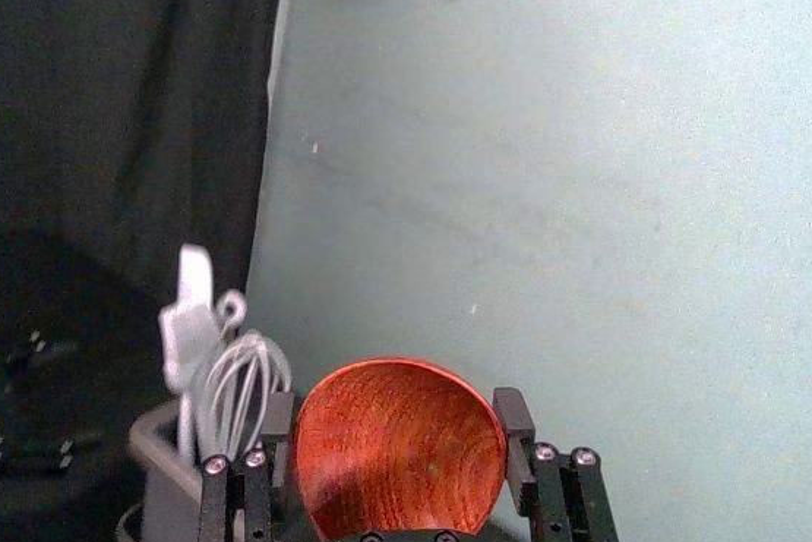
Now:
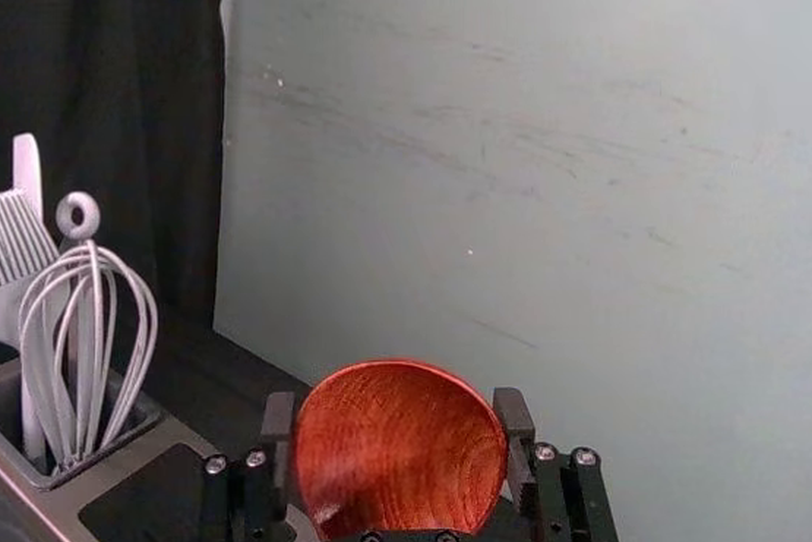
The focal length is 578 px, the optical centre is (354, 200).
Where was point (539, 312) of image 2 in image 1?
[530, 364]
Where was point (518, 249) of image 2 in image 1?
[515, 309]
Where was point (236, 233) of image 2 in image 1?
[264, 274]
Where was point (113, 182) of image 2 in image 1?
[162, 222]
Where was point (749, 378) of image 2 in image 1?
[703, 432]
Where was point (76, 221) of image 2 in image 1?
[230, 314]
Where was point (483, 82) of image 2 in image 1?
[492, 167]
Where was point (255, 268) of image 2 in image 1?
[279, 306]
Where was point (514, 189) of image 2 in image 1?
[514, 258]
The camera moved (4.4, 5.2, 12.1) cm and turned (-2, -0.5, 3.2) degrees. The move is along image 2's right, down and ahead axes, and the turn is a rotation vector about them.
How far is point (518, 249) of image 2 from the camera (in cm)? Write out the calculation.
Match in image 1: (515, 309)
Lens distortion: small
With the camera's turn undone = (515, 309) rotated by (2, 0.5, -3.2) degrees = (525, 279)
Shift in y = 279 - 249 = 30 px
Pixels from centre = 279 - 200 = 79 px
Depth = (focal length * move down - pixels from centre * move ahead) / shift = (578 * 5.2 - 79 * 12.1) / 30 = (3005.6 - 955.9) / 30 = 2049.7 / 30 = 68.3 cm
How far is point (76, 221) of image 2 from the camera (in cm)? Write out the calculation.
Match in image 1: (230, 314)
Lens distortion: small
With the camera's turn undone = (230, 314) rotated by (2, 0.5, -3.2) degrees = (242, 300)
Shift in x = 242 - 76 = 166 px
Pixels from centre = 242 - 354 = -112 px
Depth = (focal length * move right - pixels from centre * move ahead) / shift = (578 * 4.4 - (-112) * 12.1) / 166 = (2543.2 - (-1355.2)) / 166 = 3898.4 / 166 = 23.5 cm
